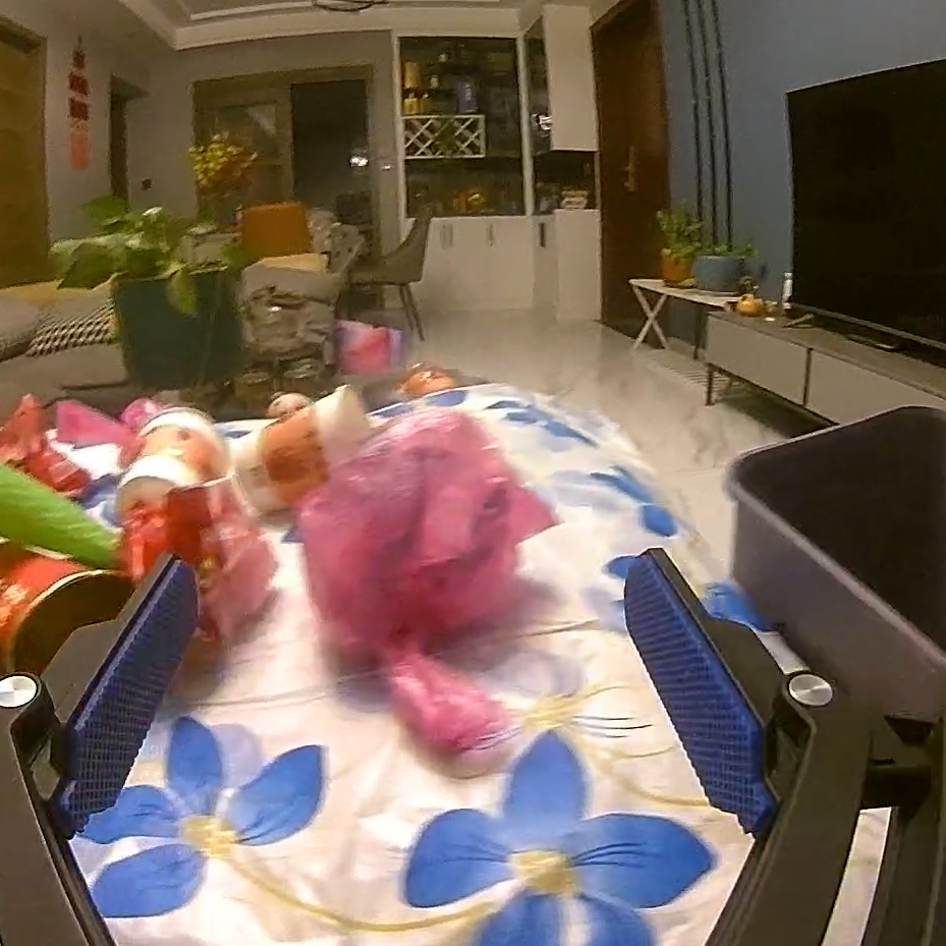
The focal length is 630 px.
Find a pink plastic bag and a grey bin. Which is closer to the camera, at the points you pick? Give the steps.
Pink plastic bag: at (413, 533), depth ≈ 24.4 cm
Grey bin: at (917, 555), depth ≈ 35.7 cm
Depths: 24.4 < 35.7
Answer: pink plastic bag
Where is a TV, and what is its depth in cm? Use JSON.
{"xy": [906, 187], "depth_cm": 137.8}
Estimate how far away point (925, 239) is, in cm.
134.3
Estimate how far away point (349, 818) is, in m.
0.183
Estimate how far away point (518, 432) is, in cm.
48.8
